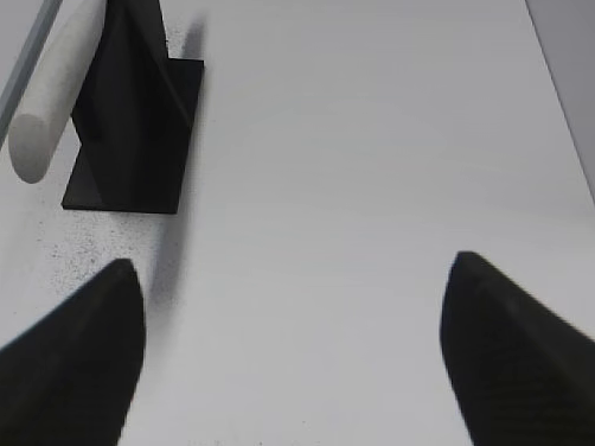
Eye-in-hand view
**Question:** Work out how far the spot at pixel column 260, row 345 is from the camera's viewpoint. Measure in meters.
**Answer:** 0.36 m.

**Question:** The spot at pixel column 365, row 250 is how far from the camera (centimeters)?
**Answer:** 40 cm.

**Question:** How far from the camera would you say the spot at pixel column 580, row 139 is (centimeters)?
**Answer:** 46 cm.

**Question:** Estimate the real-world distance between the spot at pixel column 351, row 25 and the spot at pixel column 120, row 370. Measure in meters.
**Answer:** 0.48 m.

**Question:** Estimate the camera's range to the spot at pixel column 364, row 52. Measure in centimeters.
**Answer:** 51 cm.

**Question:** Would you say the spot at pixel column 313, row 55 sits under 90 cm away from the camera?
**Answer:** Yes.

